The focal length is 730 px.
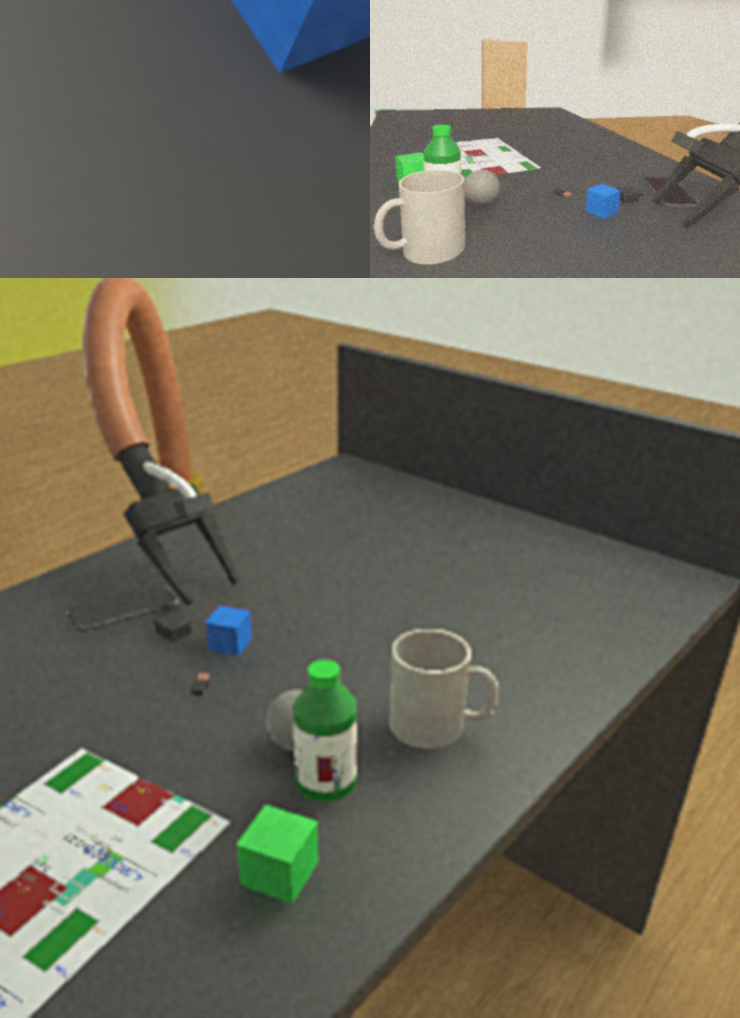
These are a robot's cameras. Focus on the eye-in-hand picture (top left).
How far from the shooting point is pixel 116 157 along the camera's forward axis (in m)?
0.147

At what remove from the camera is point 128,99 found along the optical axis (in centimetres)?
15.4

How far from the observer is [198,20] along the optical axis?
16.6cm

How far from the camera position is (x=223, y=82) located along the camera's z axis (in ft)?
0.522

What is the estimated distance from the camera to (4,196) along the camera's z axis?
0.139 m

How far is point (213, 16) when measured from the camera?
16.7 centimetres

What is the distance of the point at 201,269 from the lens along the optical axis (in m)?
0.138

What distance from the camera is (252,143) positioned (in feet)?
0.501

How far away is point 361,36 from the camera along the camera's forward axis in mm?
168
